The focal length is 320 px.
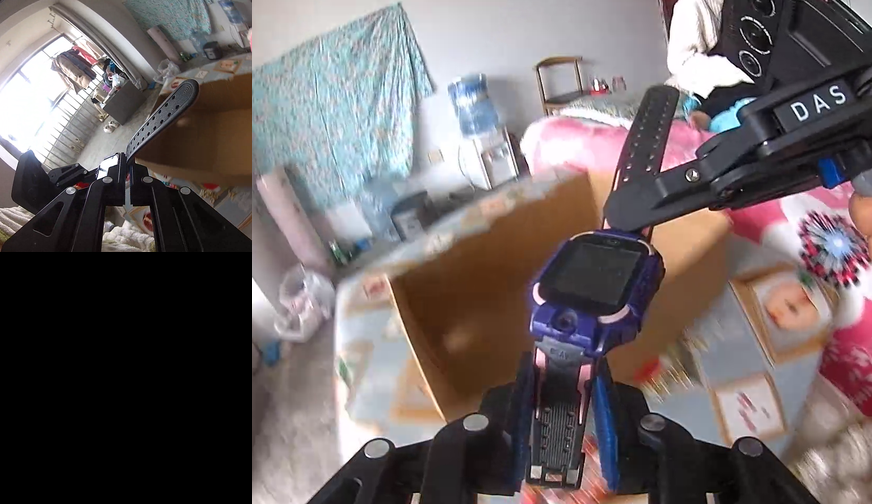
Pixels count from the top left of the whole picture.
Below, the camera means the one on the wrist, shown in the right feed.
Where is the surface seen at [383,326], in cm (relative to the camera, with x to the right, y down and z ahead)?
(-27.8, 11.0, 43.9)

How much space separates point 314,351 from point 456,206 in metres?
1.24

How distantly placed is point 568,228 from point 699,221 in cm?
20.7

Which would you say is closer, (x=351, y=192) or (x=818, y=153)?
(x=818, y=153)

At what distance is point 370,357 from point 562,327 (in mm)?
420

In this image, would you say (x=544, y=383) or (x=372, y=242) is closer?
(x=544, y=383)

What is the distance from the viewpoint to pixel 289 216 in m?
1.38

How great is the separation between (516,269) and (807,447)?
413mm

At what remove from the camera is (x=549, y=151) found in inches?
36.72

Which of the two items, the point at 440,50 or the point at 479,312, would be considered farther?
the point at 440,50

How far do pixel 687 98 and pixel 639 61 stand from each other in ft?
6.45

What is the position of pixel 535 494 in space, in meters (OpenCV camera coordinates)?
(-0.021, 0.203, 0.216)

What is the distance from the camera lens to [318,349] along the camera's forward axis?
114.6 cm

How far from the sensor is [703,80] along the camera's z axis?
36.51 inches

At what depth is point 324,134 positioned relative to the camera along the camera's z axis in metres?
1.50

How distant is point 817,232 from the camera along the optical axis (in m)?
0.36

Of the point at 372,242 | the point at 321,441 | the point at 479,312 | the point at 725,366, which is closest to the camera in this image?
the point at 725,366

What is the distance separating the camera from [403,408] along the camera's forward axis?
1.017 ft

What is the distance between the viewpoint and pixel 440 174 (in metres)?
2.09

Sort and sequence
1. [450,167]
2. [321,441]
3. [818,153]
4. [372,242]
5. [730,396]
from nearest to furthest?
[818,153]
[730,396]
[321,441]
[372,242]
[450,167]

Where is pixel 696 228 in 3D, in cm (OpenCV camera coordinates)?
(14.3, -2.7, 32.4)

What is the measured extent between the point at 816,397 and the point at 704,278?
17.6 centimetres

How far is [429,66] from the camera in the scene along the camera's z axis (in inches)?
68.27
